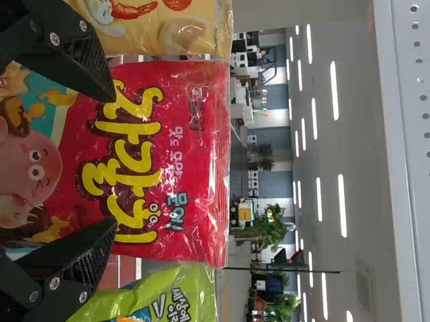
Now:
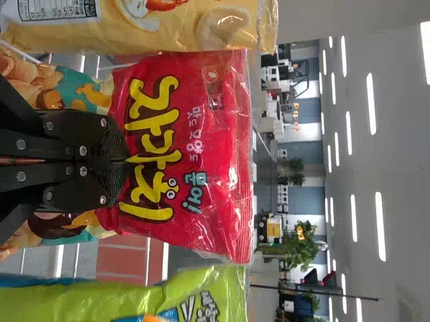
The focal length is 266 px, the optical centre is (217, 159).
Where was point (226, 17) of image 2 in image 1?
[186, 26]
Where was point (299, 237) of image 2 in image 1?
[269, 220]
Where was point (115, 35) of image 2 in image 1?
hidden
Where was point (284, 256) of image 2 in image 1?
[255, 238]
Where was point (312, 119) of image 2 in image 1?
[280, 105]
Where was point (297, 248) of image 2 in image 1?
[267, 230]
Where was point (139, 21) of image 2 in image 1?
[105, 27]
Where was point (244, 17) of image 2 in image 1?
[202, 26]
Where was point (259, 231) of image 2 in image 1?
[231, 216]
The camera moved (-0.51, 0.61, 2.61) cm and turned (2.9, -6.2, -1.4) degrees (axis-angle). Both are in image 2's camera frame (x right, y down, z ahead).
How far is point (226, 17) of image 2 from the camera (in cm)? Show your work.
Match in image 1: (186, 26)
Lens distortion: small
With the camera's turn undone = (186, 26) rotated by (-2.9, 6.2, 1.4) degrees = (218, 43)
Shift in y = 43 - 17 = 26 px
Pixels from centre = 43 - 159 = -116 px
Depth = (focal length * move down - pixels from centre * move ahead) / shift = (266 * 0.61 - (-116) * 2.61) / 26 = (162.26 - (-302.76)) / 26 = 465.02 / 26 = 17.9 cm
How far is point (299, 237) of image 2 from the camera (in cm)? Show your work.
Match in image 1: (269, 220)
Lens distortion: small
With the camera's turn undone = (269, 220) rotated by (-2.9, 6.2, 1.4) degrees = (299, 238)
Shift in y = 238 - 237 = 1 px, too small to triangulate
Estimated depth ~ 638.1 cm
